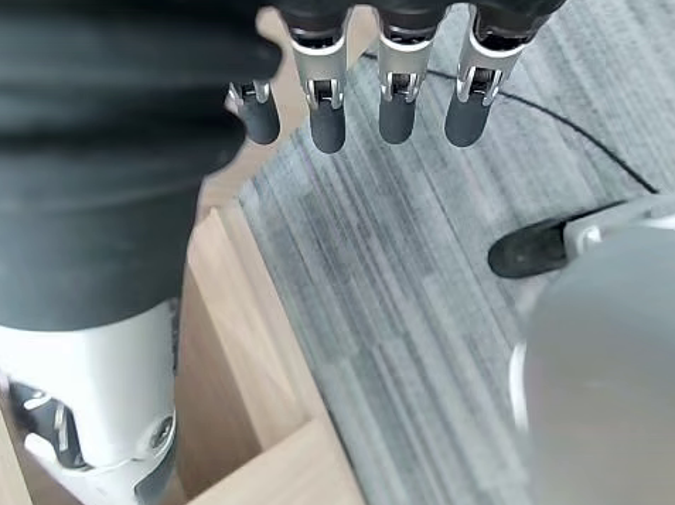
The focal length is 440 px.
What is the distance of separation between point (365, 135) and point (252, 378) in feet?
1.496

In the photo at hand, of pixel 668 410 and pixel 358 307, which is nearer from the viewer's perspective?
pixel 668 410

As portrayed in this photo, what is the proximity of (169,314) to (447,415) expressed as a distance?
693 mm

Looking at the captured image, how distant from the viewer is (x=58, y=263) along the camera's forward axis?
0.054 meters

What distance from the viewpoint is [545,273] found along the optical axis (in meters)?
0.610

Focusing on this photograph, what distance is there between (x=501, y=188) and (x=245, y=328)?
0.470 meters

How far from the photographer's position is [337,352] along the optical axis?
77.2cm

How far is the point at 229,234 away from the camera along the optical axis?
2.569ft

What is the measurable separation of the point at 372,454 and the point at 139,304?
774 millimetres

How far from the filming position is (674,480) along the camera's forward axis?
15.6 cm

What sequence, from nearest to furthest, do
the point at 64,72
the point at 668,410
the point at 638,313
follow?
the point at 64,72, the point at 668,410, the point at 638,313

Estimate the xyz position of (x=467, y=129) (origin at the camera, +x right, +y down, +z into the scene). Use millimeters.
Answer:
(49, -46, 169)

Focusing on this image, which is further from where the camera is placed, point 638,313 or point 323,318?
point 323,318

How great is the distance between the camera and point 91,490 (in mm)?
90

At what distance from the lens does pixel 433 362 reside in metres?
0.695

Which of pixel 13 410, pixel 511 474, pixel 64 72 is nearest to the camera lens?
pixel 64 72

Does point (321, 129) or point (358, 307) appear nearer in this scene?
point (321, 129)

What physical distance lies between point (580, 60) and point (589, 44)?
2.0cm

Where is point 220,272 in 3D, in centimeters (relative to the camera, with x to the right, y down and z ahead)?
(-21.1, 3.6, 78.9)

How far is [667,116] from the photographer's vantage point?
544 millimetres

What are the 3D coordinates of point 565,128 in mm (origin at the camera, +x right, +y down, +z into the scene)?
(295, -162, 592)

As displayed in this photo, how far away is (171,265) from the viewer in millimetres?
66

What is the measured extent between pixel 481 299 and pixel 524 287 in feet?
0.192
